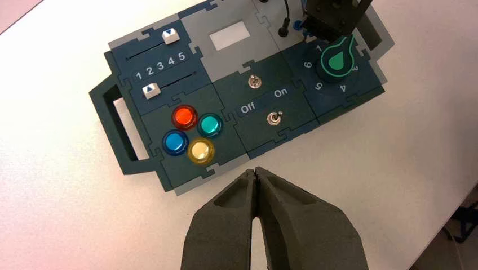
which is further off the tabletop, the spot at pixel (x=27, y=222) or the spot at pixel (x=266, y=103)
The spot at pixel (x=266, y=103)
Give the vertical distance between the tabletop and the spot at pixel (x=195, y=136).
7.4 cm
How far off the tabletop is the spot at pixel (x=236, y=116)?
7.5 cm
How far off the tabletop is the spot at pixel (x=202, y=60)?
7.2 cm
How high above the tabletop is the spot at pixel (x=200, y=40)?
7.1 cm
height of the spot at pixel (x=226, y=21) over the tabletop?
7.2 cm
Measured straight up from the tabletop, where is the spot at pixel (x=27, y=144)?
0.0 cm
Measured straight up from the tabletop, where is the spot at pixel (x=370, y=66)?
8.1 cm
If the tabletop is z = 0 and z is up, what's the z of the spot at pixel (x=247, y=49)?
7.4 cm
